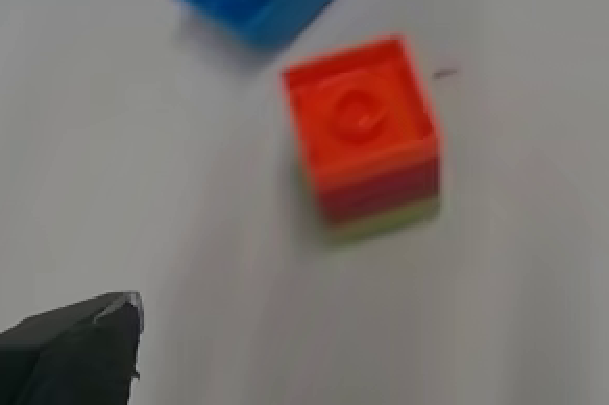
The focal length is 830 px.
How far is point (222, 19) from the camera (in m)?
0.22
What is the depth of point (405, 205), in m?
0.20
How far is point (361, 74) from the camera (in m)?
0.19
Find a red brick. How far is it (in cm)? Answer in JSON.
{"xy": [361, 126], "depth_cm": 18.3}
